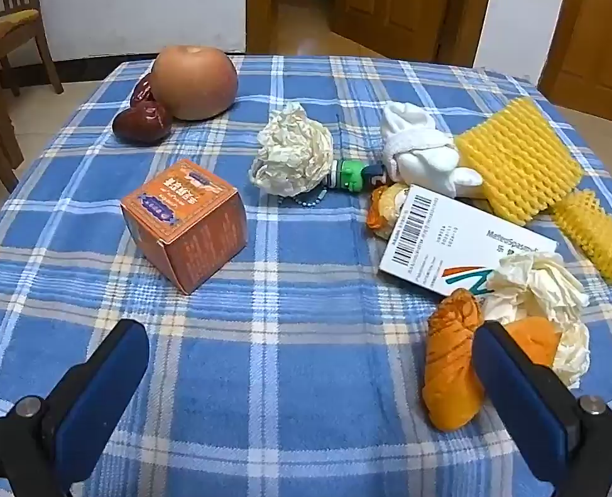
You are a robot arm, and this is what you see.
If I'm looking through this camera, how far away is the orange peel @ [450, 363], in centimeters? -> 14.6
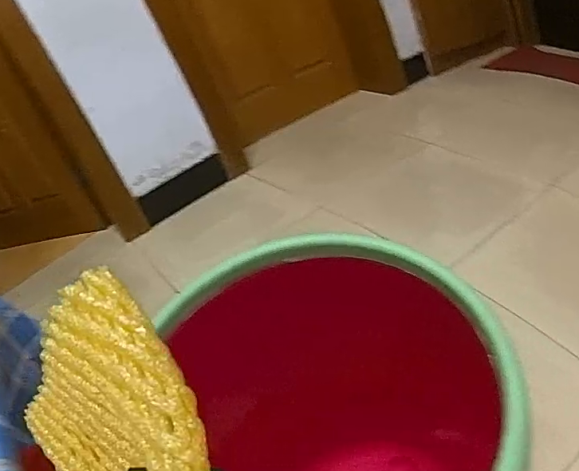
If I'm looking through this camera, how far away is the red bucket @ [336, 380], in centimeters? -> 36.4
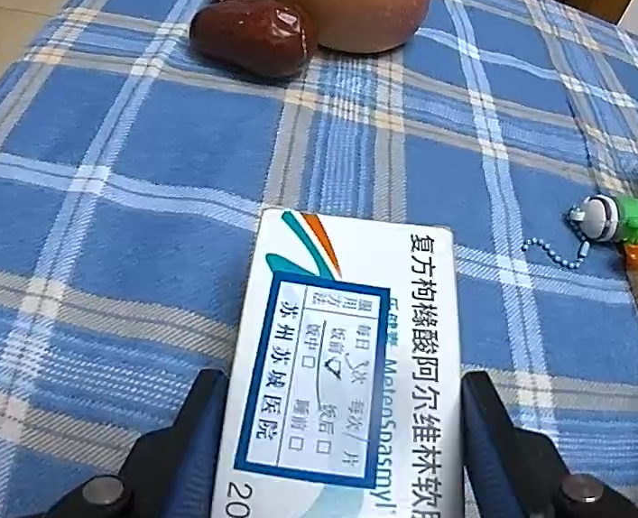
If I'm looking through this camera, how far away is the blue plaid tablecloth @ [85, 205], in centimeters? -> 17.0
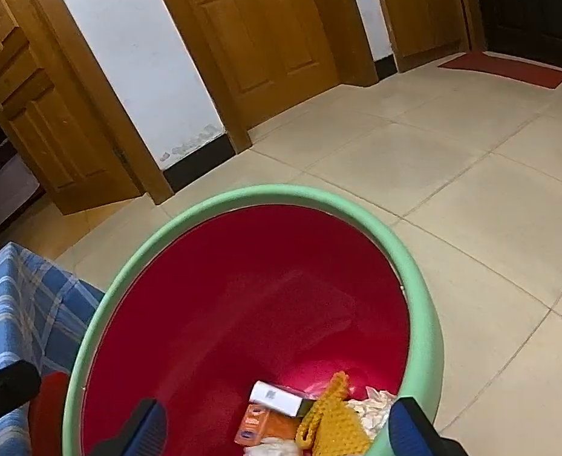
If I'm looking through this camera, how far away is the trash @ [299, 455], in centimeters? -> 29.7
